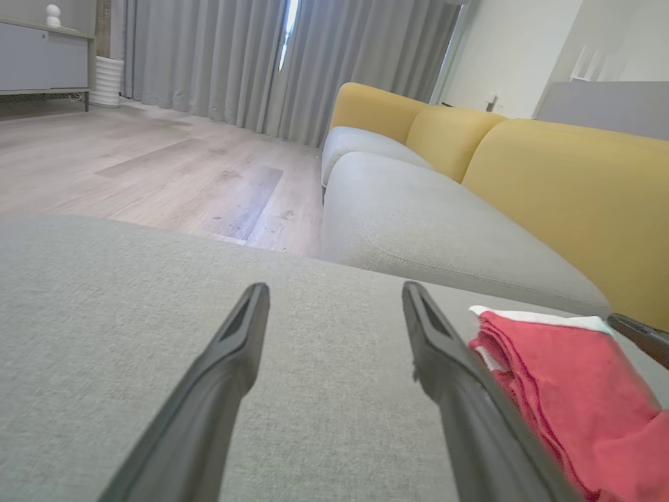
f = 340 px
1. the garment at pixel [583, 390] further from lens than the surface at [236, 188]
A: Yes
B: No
B
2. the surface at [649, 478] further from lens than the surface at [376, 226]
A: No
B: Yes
A
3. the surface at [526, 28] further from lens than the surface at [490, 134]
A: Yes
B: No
A
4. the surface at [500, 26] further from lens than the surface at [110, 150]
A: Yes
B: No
A
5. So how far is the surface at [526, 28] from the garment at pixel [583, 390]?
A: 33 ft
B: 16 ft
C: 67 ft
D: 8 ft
D
